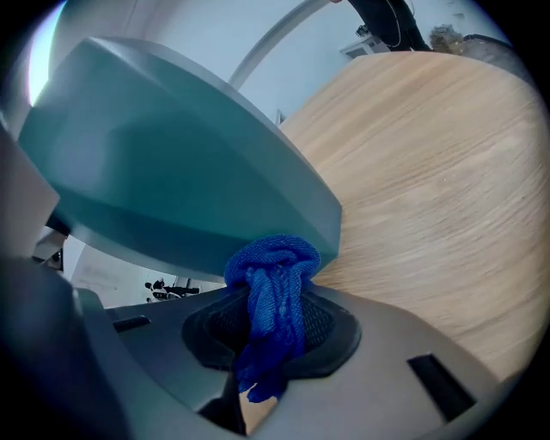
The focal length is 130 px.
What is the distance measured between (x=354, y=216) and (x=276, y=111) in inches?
77.54

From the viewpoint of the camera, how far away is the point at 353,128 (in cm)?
19.9

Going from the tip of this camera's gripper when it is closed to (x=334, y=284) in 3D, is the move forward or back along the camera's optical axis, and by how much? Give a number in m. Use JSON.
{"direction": "forward", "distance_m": 0.026}

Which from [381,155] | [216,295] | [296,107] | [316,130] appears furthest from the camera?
[296,107]

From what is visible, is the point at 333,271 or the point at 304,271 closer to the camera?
the point at 304,271

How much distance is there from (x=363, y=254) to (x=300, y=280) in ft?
0.29

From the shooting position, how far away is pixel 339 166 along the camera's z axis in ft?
0.64

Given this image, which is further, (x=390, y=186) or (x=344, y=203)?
(x=344, y=203)

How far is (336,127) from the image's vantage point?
245 millimetres

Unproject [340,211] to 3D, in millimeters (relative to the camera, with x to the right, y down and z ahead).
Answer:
(86, -8, 154)

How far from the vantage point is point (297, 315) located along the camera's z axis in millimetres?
70

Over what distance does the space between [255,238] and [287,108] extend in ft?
6.97

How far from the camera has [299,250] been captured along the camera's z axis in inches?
3.78

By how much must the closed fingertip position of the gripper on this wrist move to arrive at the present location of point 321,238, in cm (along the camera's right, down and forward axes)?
(5.4, -3.4, 1.3)

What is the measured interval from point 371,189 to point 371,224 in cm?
4.7

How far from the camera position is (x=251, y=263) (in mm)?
92

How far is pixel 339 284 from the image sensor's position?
0.13 m

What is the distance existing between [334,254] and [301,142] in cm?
35.5

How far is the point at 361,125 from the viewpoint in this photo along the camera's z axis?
0.18 meters

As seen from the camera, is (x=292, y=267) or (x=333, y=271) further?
(x=333, y=271)

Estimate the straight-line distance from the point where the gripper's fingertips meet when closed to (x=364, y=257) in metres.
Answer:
0.11

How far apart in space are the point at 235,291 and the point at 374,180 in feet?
0.62

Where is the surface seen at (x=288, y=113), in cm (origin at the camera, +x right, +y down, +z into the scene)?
(22.9, -150.2, 157.1)

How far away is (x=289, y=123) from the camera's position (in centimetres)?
58.8

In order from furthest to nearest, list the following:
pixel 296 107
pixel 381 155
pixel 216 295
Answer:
pixel 296 107, pixel 381 155, pixel 216 295

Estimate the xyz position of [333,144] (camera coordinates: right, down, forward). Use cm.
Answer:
(12.4, -15.0, 23.2)

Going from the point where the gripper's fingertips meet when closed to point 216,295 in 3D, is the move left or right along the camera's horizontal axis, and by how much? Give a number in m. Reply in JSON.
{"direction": "left", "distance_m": 0.027}
